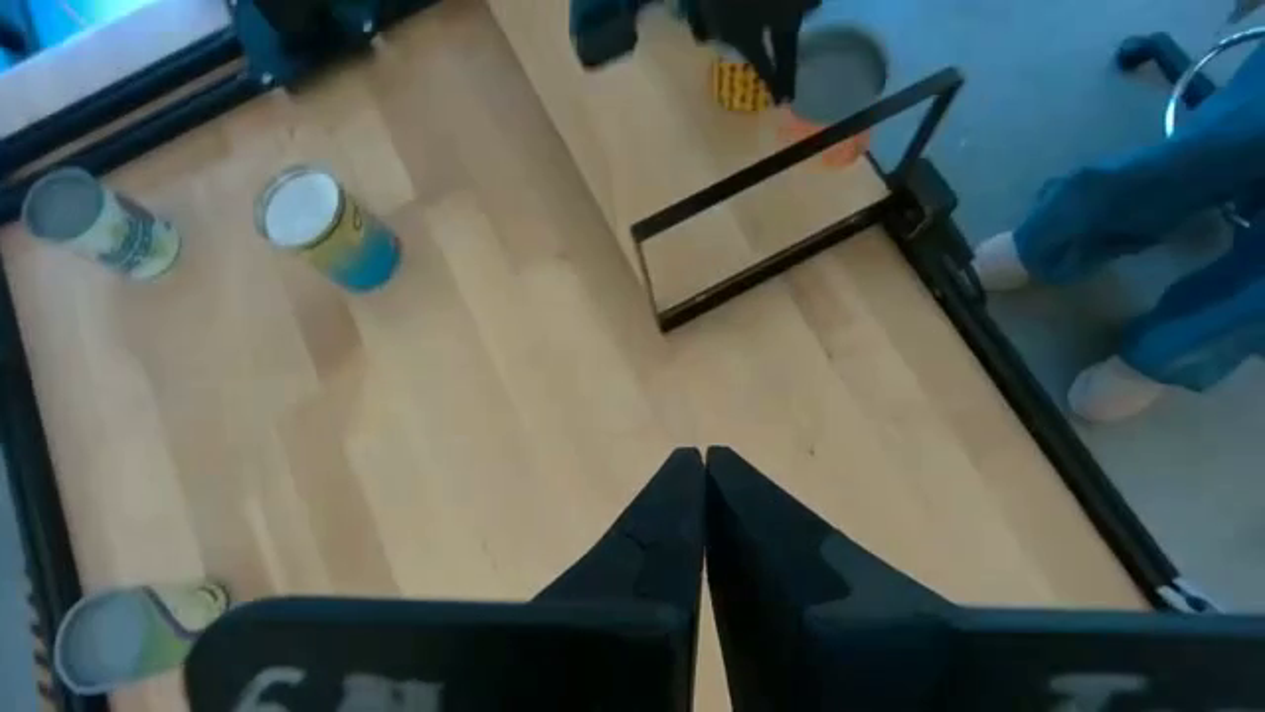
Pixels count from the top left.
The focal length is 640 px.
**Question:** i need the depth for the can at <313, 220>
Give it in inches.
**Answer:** Roughly 18.5 in

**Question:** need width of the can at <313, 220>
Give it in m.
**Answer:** Roughly 0.058 m

